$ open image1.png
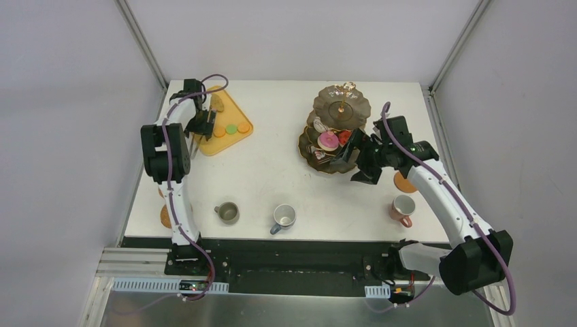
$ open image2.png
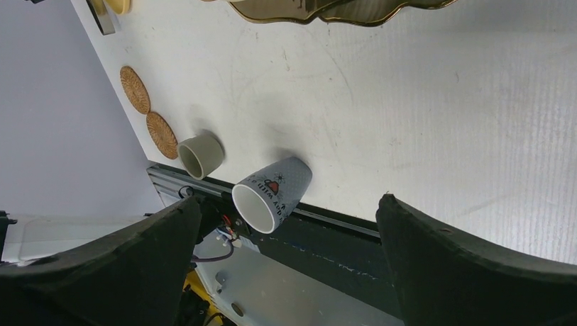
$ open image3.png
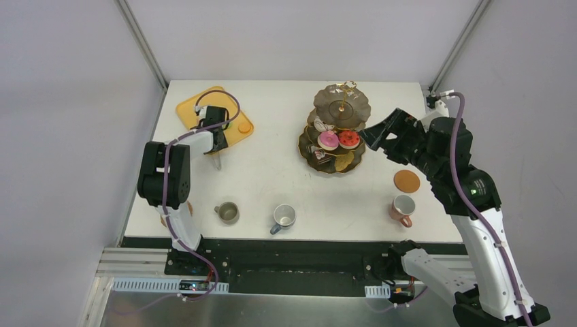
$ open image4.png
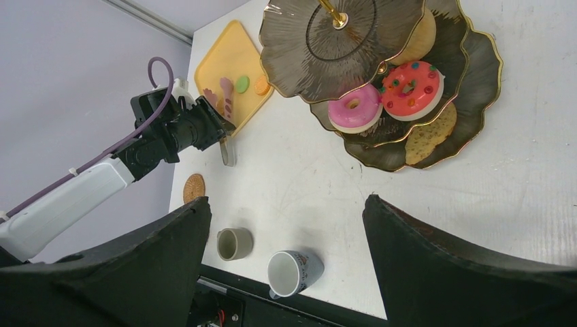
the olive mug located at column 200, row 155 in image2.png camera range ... 18.5in.
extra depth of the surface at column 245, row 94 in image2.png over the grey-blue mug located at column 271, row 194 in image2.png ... 2.7in.
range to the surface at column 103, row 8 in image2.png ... 21.1in.
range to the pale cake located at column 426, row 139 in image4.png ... 15.9in.
